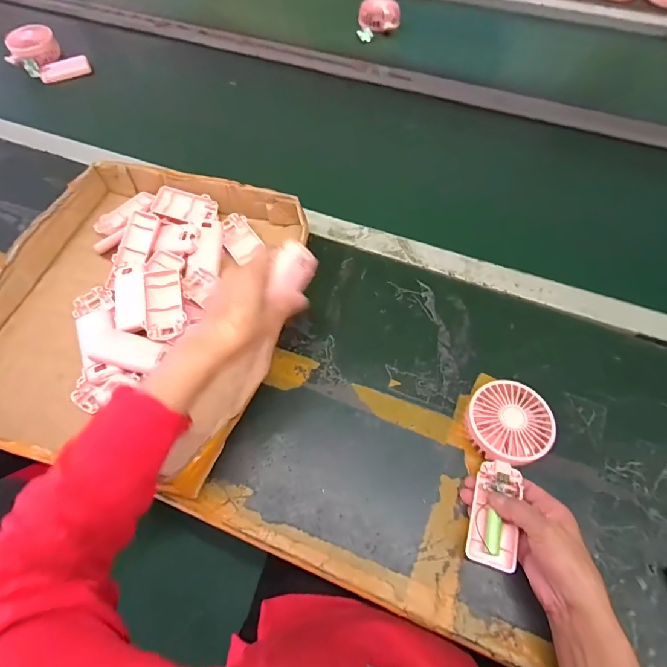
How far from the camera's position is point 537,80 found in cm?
107.1

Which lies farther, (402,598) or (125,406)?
(402,598)

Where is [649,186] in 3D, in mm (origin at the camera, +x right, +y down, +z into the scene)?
(535, -249, 678)

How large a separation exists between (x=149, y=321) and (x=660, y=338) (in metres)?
0.642

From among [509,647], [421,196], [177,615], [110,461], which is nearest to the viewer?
[110,461]

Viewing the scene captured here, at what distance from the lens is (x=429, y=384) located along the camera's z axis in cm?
49.0

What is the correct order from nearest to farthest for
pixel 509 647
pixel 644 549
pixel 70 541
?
pixel 70 541 < pixel 509 647 < pixel 644 549

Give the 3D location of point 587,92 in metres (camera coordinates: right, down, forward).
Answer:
(0.670, -0.637, 1.055)

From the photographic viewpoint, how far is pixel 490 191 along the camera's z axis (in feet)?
2.681

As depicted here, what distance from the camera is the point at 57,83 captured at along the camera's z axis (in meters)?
0.779

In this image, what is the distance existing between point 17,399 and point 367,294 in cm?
45.3

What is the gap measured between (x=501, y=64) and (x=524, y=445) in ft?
3.561

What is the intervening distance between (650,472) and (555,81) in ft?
3.470

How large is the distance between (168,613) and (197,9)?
1.377 metres

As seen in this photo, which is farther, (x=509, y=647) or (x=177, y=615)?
(x=177, y=615)

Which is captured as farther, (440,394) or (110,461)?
(440,394)

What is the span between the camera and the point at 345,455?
1.475 feet

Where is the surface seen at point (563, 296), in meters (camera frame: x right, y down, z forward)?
(0.307, -0.050, 0.533)

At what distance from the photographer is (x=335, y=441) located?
45.7 cm

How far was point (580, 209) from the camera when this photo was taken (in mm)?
716

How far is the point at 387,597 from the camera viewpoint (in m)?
0.385

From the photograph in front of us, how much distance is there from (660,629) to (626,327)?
1.079 feet

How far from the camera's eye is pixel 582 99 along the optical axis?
1.072 metres
